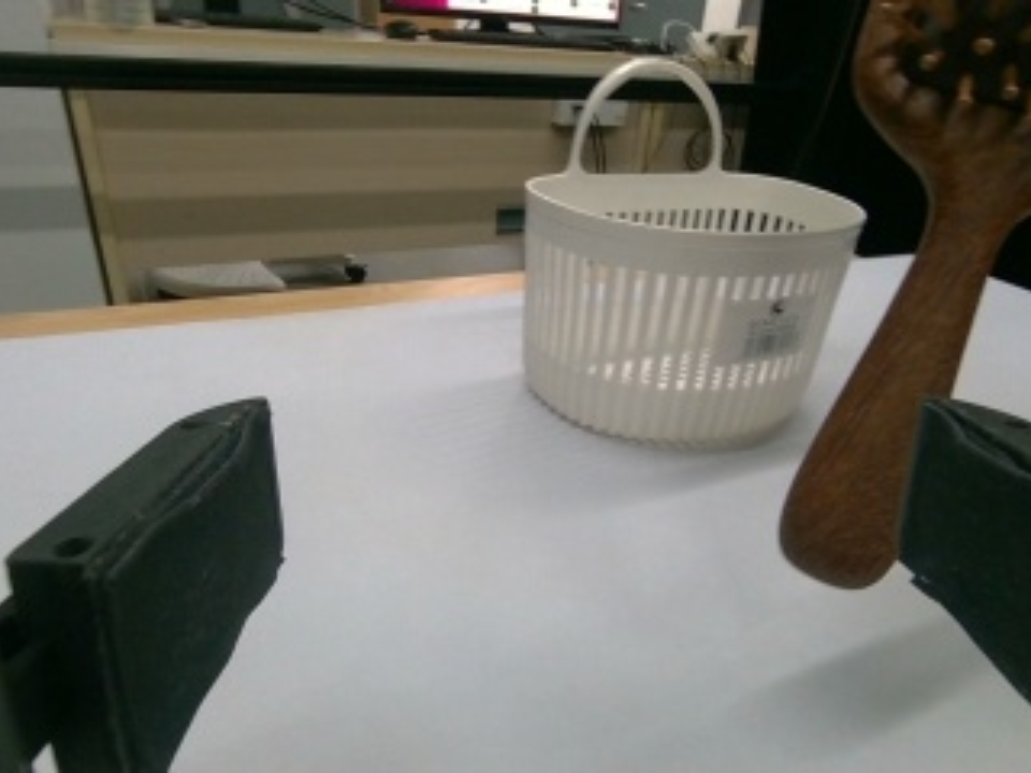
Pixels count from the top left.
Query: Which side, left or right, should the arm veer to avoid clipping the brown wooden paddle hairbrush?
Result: Left
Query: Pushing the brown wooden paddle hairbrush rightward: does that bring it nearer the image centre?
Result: No
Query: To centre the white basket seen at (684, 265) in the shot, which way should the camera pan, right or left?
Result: Right
